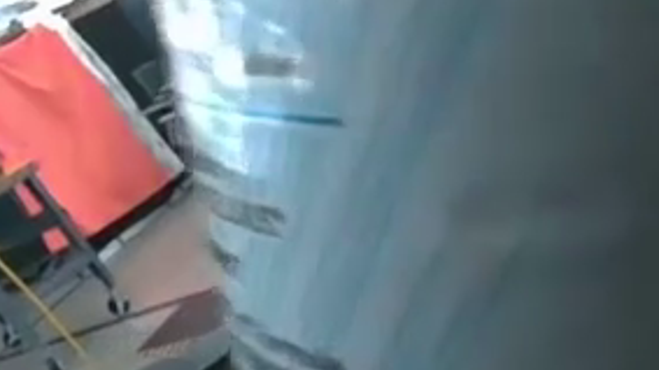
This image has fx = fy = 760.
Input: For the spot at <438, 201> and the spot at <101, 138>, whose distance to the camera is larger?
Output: spot at <101, 138>
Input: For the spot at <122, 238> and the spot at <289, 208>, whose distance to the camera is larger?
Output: spot at <122, 238>
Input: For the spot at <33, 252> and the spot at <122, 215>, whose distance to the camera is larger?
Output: spot at <122, 215>
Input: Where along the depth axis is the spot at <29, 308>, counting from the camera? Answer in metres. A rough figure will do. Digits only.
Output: 4.6
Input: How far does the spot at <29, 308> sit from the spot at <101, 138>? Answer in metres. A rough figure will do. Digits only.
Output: 1.3
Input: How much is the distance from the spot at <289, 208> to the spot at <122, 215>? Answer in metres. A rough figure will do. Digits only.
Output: 5.5
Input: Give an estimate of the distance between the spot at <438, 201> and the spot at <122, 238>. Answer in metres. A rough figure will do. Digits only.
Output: 5.7
